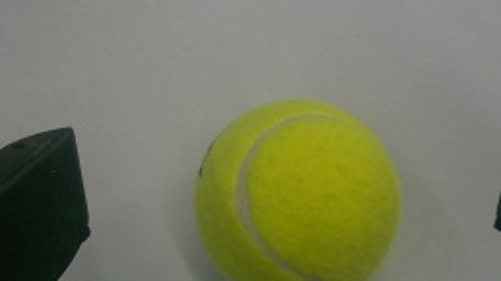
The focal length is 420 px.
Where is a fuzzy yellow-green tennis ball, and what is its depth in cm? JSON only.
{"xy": [298, 185], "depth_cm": 11.1}
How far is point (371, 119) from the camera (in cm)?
19.1
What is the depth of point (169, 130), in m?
0.19
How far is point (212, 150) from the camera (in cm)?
13.3
